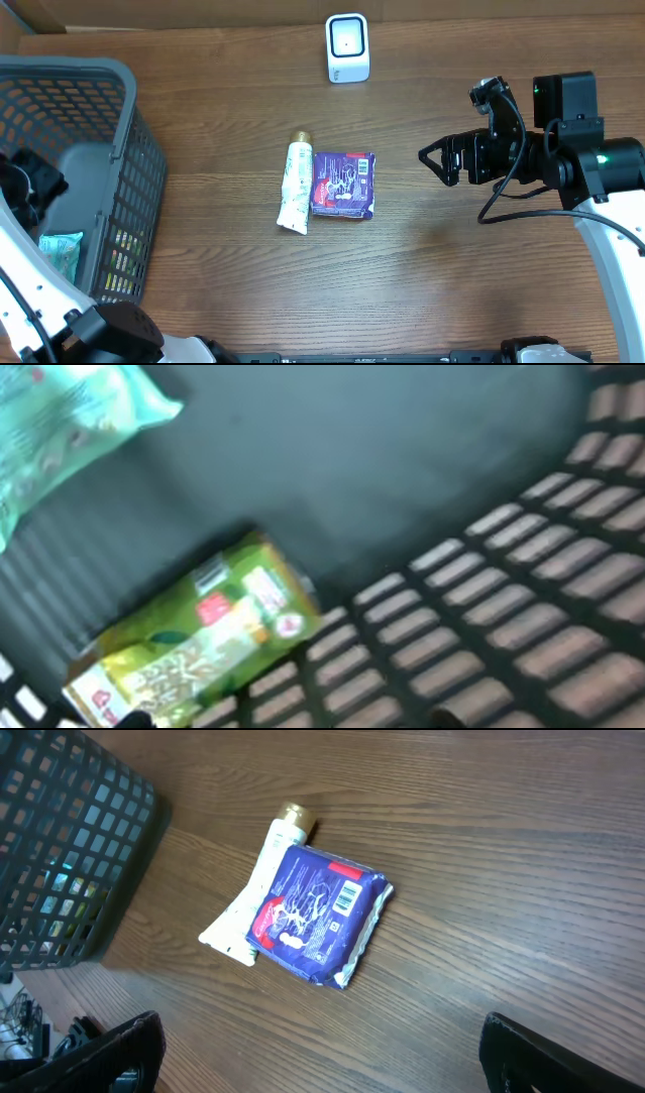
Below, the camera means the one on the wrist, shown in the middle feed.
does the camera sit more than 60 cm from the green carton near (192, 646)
no
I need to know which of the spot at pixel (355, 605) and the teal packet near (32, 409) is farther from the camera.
the spot at pixel (355, 605)
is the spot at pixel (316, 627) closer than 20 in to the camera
yes
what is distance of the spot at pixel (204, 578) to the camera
About 29.1 cm from the camera.
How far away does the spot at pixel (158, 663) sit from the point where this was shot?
27.3 cm, roughly.
